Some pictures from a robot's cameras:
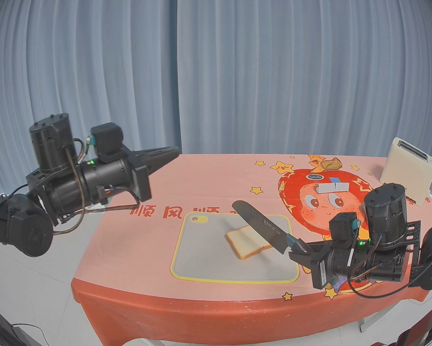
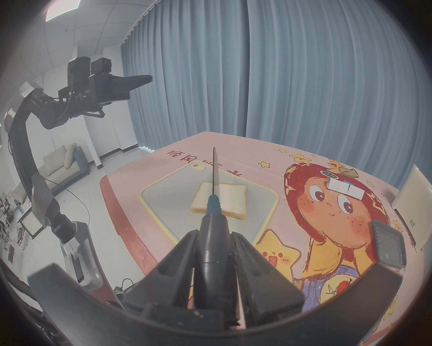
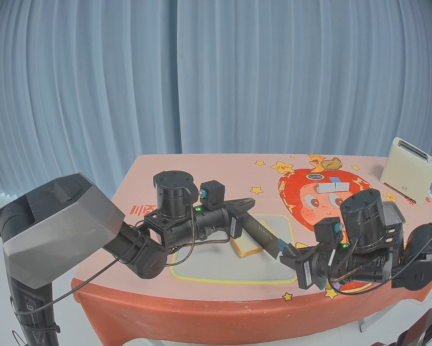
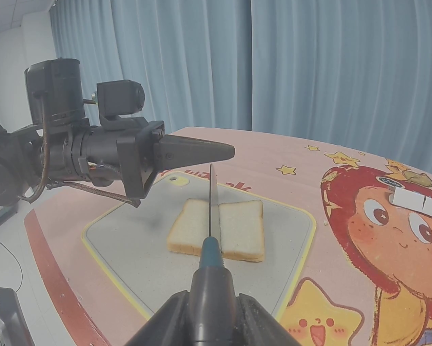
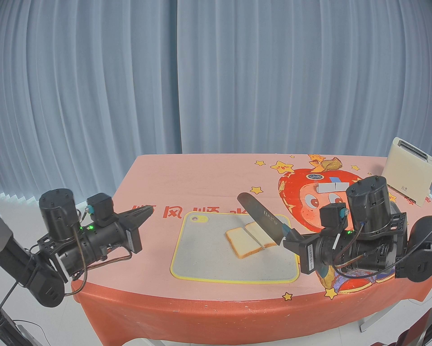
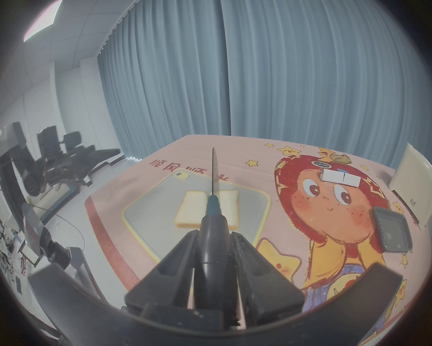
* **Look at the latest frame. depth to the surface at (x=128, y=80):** 48.0 inches
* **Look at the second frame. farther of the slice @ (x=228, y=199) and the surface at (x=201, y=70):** the surface at (x=201, y=70)
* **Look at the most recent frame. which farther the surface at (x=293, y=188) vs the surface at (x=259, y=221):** the surface at (x=293, y=188)
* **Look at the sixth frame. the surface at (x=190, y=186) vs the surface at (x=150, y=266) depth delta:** 5.3 inches
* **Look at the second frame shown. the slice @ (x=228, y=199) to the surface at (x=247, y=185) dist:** 2.8 inches
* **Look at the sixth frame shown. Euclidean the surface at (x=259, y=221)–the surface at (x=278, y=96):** 36.9 inches
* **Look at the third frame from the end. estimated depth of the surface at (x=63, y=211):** 9.9 inches
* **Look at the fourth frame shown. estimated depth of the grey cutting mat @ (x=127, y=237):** 7.4 inches
